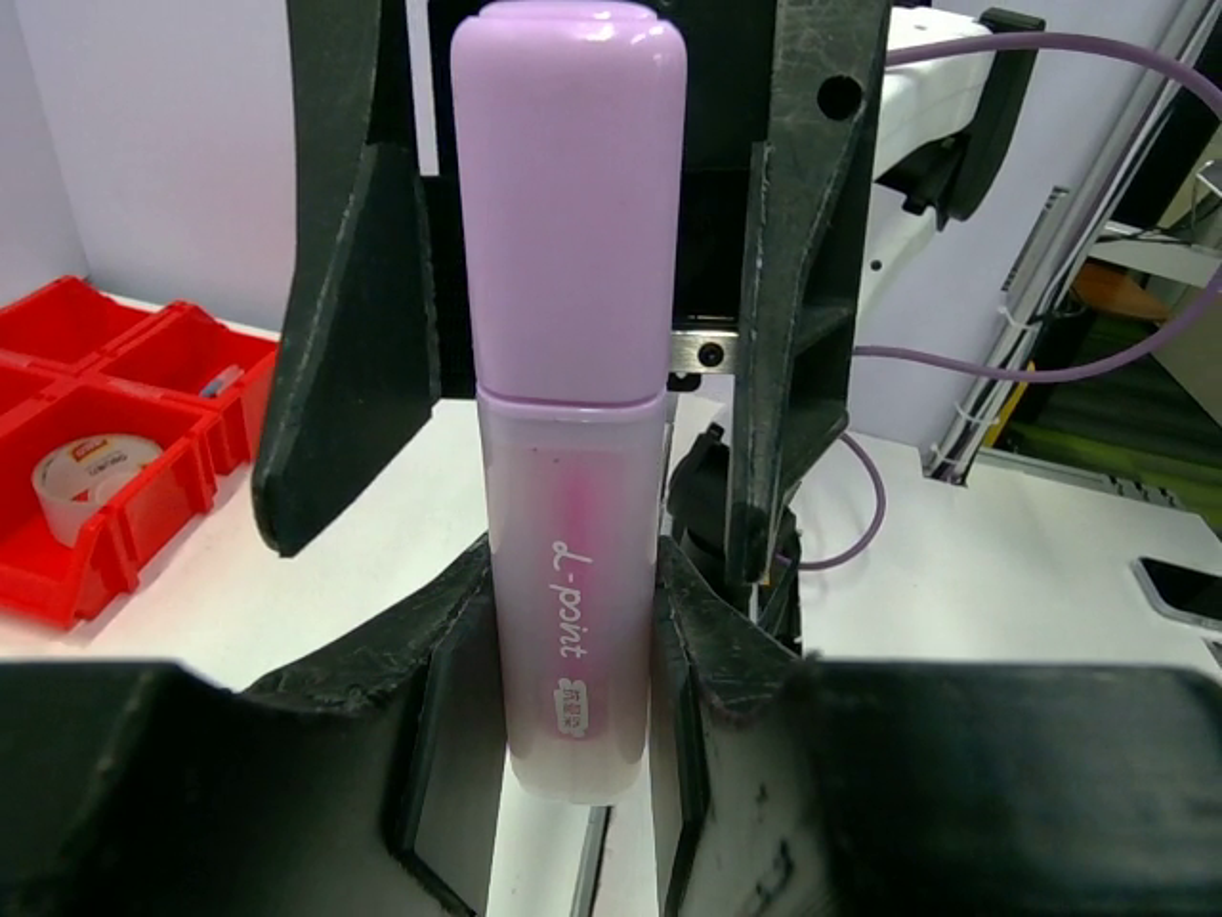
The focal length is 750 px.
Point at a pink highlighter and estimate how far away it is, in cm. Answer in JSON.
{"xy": [569, 86], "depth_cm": 6.9}
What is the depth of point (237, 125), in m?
0.74
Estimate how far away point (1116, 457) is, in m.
2.58
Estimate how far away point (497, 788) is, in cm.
12.3
